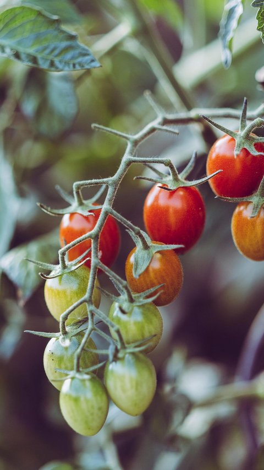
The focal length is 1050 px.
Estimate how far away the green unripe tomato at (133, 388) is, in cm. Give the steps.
Endpoints: (131, 351), (131, 415)
True size: about 2.5 cm
Size in pixels = 415 - 351 = 64 px
Depth = focal length * true size / size in pixels = 1050 * 2.5 / 64 = 41.0 cm
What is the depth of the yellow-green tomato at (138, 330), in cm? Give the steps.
Endpoints: (109, 319), (162, 319)
True size: about 2.1 cm
Size in pixels = 162 - 109 = 53 px
Depth = focal length * true size / size in pixels = 1050 * 2.1 / 53 = 41.6 cm
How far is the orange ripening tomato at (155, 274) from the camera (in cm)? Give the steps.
Endpoints: (162, 250), (162, 306)
True size: about 2.3 cm
Size in pixels = 306 - 250 = 56 px
Depth = focal length * true size / size in pixels = 1050 * 2.3 / 56 = 43.1 cm
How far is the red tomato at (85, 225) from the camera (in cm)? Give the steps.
Endpoints: (59, 237), (120, 237)
True size: about 2.7 cm
Size in pixels = 120 - 59 = 61 px
Depth = focal length * true size / size in pixels = 1050 * 2.7 / 61 = 46.5 cm
